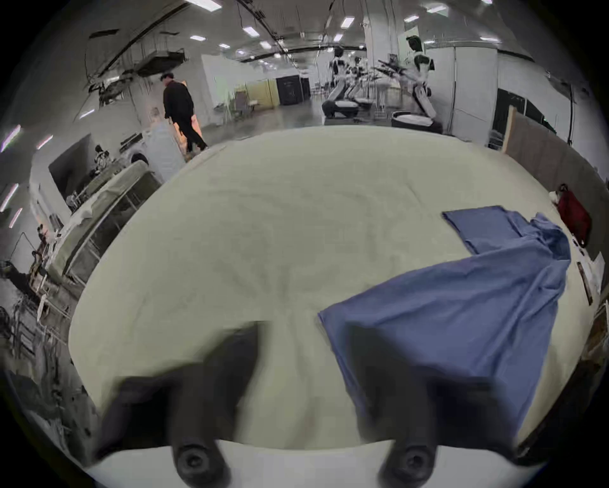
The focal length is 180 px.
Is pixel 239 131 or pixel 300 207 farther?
pixel 239 131

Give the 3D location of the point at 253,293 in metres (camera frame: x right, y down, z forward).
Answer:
(-0.062, 0.059, 0.208)

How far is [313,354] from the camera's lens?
15.3 centimetres

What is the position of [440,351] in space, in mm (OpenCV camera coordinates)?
(108, 85, 100)

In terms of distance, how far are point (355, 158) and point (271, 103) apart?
24.845ft

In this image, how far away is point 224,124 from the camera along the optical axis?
505.6cm

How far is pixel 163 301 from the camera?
211mm

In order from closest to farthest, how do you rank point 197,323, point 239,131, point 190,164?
1. point 197,323
2. point 190,164
3. point 239,131

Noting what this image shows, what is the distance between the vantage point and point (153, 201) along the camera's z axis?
1.629ft

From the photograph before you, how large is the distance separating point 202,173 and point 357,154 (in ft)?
1.737

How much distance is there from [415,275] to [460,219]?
178mm

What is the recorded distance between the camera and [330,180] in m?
0.371

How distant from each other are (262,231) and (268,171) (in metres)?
0.238

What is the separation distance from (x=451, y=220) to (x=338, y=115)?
3.559 m

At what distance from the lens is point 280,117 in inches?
158.03

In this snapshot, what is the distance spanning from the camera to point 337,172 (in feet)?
1.291

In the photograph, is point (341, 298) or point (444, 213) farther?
point (444, 213)

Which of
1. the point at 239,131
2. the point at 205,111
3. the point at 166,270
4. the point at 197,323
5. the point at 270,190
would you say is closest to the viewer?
the point at 197,323

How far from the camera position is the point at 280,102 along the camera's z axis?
585.6cm

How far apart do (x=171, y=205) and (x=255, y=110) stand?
7.576 meters

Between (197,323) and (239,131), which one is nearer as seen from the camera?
(197,323)

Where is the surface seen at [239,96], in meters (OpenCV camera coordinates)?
(-2.132, -4.836, 4.343)

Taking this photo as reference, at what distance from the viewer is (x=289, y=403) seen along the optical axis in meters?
0.122
